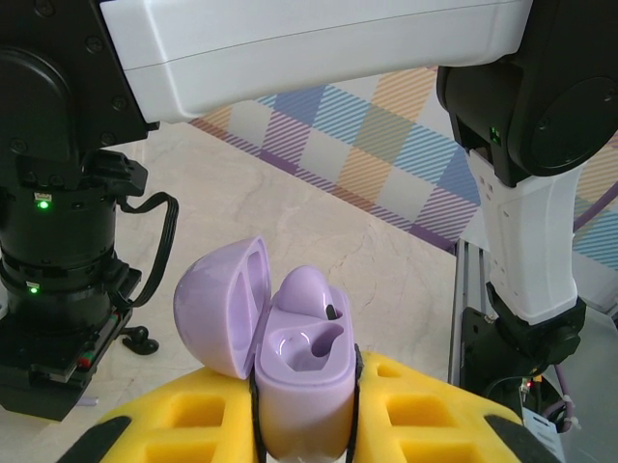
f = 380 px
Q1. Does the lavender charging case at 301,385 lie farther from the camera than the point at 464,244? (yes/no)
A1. no

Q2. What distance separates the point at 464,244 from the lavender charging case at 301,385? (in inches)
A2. 28.6

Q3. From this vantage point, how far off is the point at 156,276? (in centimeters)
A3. 21.9

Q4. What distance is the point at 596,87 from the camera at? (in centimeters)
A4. 18.5

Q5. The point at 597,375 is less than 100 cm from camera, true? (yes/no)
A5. yes

